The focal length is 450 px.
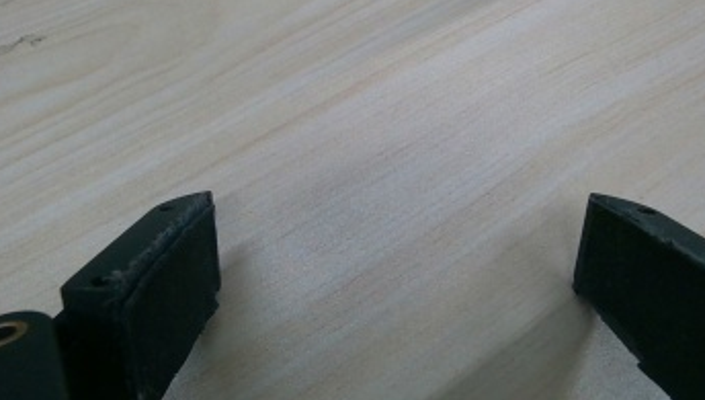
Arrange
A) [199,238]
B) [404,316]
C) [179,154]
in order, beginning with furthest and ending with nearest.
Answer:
[179,154] > [404,316] > [199,238]

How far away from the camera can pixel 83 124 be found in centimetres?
13.7

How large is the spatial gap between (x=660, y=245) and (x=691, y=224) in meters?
0.060

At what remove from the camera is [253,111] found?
137 mm

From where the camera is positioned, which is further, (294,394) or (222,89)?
(222,89)

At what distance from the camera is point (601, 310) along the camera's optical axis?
0.088 meters

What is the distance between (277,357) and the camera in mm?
107

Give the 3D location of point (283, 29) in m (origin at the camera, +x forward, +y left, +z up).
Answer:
(0.151, 0.024, 0.058)

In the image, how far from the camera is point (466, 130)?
0.435ft

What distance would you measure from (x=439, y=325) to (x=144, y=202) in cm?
8.3

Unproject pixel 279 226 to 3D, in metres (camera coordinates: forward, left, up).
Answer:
(0.121, 0.020, -0.007)

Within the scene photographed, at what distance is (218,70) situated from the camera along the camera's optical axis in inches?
5.69

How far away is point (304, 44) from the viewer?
0.149 meters

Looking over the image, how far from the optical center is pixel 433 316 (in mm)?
111

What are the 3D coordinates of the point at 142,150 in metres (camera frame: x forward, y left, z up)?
(0.132, 0.062, 0.015)

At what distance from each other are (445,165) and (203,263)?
0.072 meters

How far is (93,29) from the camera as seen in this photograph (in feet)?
0.502

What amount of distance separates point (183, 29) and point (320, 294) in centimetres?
10.4

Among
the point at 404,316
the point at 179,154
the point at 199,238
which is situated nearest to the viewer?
the point at 199,238

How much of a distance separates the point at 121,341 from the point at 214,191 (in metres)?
0.067

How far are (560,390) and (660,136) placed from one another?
0.273ft

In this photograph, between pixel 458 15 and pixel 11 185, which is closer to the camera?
pixel 11 185

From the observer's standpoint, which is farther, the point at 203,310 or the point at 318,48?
the point at 318,48
